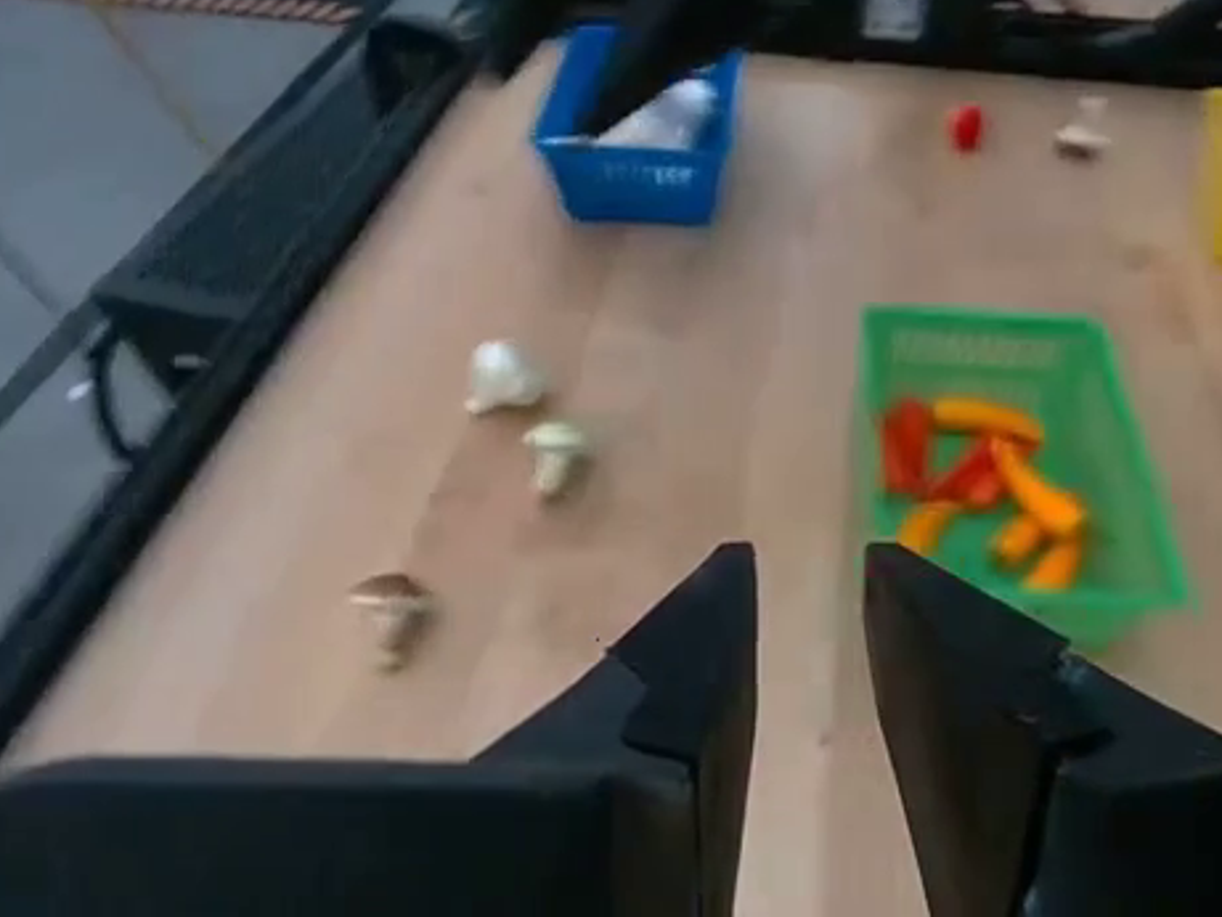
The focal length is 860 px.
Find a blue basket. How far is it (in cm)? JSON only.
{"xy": [616, 184], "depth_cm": 50.3}
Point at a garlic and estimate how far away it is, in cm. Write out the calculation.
Location: (504, 382)
Edge pixels: (470, 378), (542, 378)
Size in pixels = 542 − 470 = 72 px
True size ≈ 3.3 cm
Distance from the camera = focal length × true size ÷ size in pixels = 860 × 3.3 ÷ 72 = 39.4 cm
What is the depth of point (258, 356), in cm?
43.5
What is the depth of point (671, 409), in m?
0.429
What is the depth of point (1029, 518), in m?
0.369
